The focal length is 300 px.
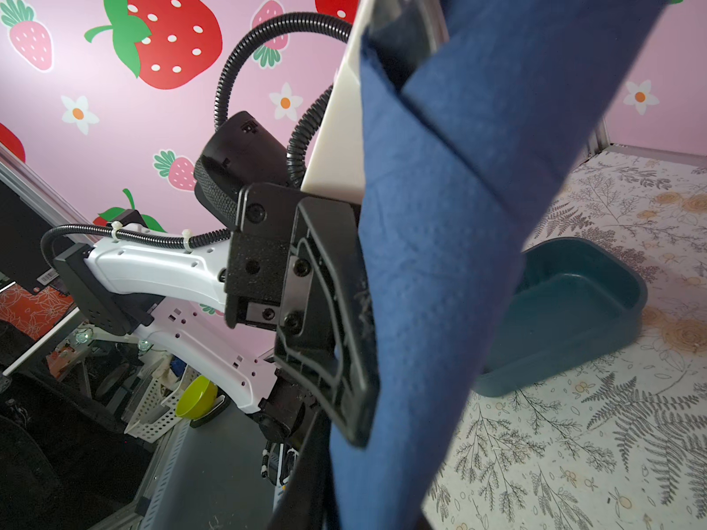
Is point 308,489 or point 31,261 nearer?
point 308,489

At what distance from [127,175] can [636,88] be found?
986mm

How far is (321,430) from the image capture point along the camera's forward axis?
8.3 cm

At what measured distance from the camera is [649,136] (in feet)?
1.862

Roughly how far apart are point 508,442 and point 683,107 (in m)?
0.581

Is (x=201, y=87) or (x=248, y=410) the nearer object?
(x=248, y=410)

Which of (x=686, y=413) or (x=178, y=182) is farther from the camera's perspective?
(x=178, y=182)

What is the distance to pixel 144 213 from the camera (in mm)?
635

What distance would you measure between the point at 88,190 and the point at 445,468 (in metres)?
0.800

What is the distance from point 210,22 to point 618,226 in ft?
2.492

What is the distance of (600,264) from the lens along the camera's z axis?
0.408 m

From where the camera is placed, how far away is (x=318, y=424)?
0.283 feet

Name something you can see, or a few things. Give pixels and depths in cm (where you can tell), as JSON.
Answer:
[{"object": "blue paper", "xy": [434, 275]}, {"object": "dark teal tub", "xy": [572, 312], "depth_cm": 42.9}]

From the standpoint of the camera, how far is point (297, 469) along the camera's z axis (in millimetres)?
70

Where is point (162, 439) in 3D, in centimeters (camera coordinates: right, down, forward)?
(-53.0, 45.2, 82.4)

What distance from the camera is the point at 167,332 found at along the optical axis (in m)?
0.378

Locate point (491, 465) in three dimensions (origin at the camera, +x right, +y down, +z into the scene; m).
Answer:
(0.163, 0.222, 0.360)

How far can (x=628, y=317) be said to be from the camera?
1.073 feet
